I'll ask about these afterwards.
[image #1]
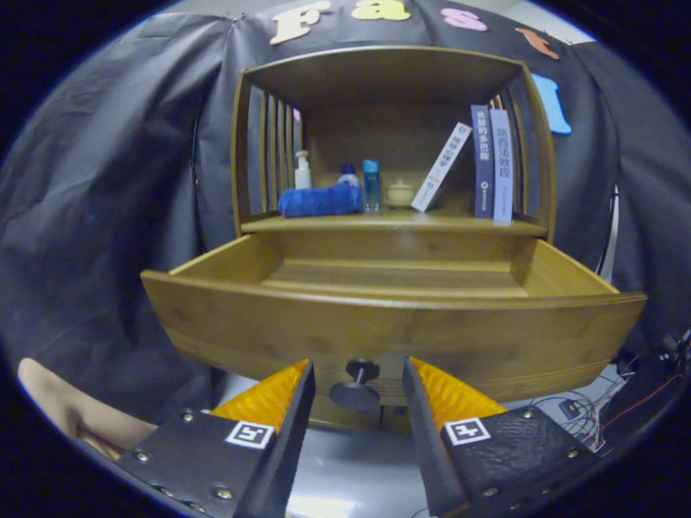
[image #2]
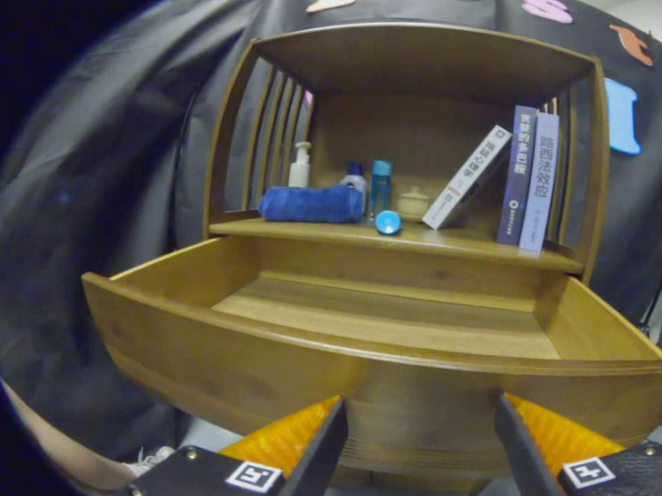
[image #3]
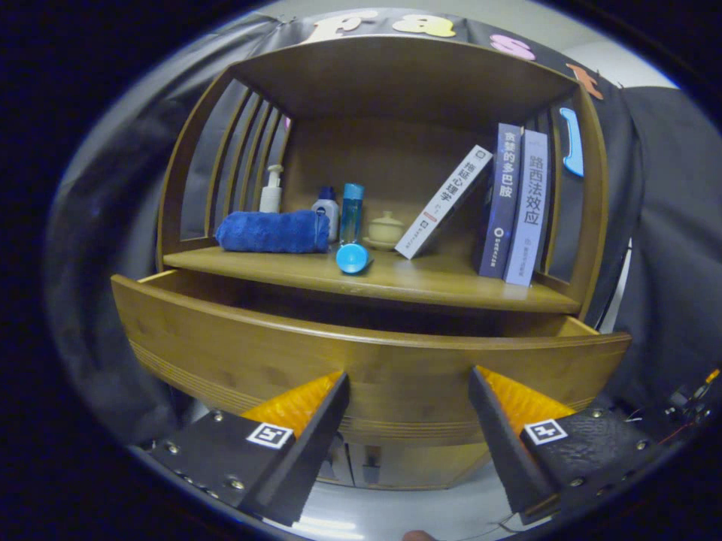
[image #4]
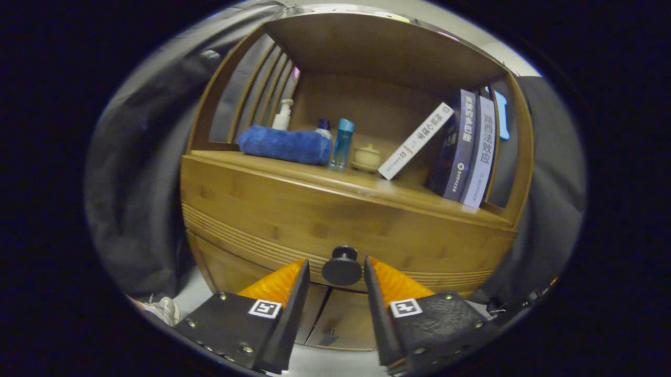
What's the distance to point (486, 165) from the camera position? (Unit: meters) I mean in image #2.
0.446
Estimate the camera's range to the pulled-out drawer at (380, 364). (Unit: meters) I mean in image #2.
0.127
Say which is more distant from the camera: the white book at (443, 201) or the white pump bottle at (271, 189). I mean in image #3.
white pump bottle
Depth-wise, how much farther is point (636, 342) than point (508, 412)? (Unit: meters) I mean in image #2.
0.039
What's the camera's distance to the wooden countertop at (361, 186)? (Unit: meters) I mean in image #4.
0.183
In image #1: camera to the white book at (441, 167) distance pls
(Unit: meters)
0.479
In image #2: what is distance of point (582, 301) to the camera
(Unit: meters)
0.243
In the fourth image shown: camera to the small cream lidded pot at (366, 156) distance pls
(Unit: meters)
0.405
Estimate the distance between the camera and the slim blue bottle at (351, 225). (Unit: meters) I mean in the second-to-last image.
0.501
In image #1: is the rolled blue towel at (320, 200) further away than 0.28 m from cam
yes
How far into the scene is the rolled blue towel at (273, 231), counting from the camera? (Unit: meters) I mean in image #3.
0.337
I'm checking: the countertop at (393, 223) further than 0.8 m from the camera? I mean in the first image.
no
